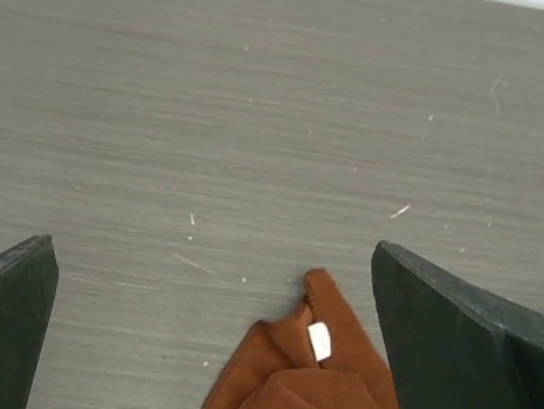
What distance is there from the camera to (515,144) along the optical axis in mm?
563

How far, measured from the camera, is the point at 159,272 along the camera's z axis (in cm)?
41.8

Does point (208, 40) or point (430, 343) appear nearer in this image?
point (430, 343)

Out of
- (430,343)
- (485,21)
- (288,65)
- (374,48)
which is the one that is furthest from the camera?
(485,21)

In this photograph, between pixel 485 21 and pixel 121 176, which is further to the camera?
pixel 485 21

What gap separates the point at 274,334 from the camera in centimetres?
38.6

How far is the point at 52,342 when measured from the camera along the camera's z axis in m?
0.38

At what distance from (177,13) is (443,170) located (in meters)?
0.32

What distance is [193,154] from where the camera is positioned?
18.89 inches

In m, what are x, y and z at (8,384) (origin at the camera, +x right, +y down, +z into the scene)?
(-0.057, 0.039, 0.112)

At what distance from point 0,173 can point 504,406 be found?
440 millimetres

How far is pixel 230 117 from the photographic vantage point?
1.674 ft

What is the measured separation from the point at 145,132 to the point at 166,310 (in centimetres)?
16.9

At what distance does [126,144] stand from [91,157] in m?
0.03

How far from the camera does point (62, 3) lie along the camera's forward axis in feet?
1.79

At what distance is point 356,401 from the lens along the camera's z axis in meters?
0.36

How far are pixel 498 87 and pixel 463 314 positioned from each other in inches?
22.25

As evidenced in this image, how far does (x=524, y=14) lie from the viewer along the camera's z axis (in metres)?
0.68

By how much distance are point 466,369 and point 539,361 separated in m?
0.02

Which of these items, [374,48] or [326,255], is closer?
[326,255]

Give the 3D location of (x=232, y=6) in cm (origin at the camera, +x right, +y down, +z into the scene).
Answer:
(-4.5, -22.1, 59.0)

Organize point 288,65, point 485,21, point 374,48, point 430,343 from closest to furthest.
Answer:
point 430,343 < point 288,65 < point 374,48 < point 485,21

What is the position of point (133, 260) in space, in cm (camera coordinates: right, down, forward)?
(-11.0, 4.4, 41.9)
